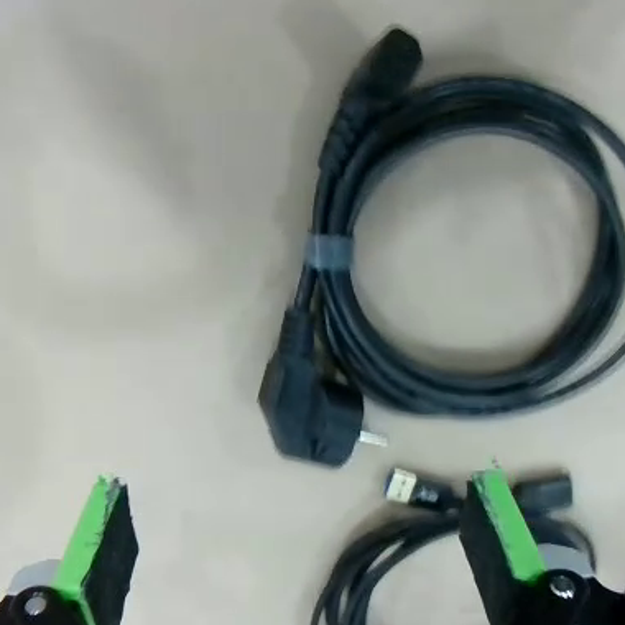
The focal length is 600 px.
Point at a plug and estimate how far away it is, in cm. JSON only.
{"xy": [313, 413], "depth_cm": 23.3}
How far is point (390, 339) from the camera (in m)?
0.257
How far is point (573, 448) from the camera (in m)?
0.284
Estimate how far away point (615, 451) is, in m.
0.289
